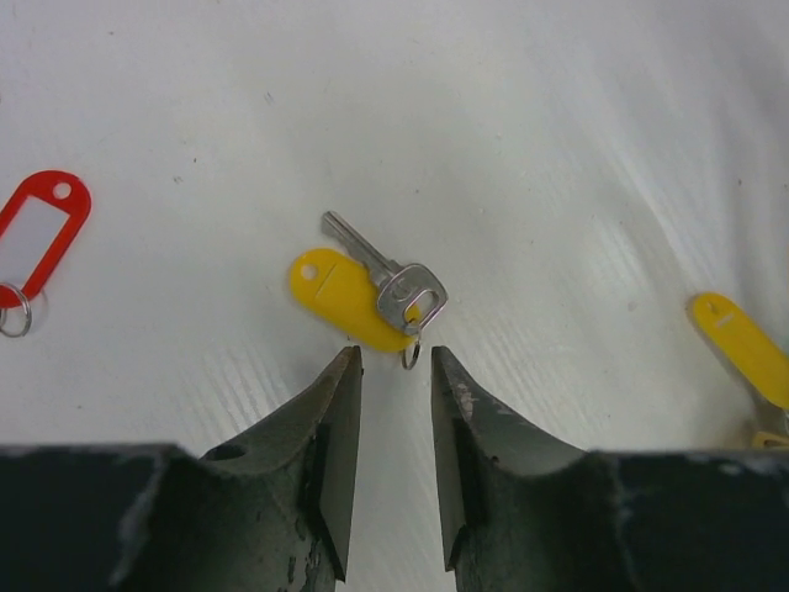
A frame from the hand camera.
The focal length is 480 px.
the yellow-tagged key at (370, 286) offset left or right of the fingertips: left: 0.8 centimeters
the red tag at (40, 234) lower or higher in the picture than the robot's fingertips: higher
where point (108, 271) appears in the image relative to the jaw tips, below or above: above
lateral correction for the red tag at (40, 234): left
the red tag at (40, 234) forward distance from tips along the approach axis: 3.6 centimeters
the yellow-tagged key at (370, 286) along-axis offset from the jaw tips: 2.8 centimeters
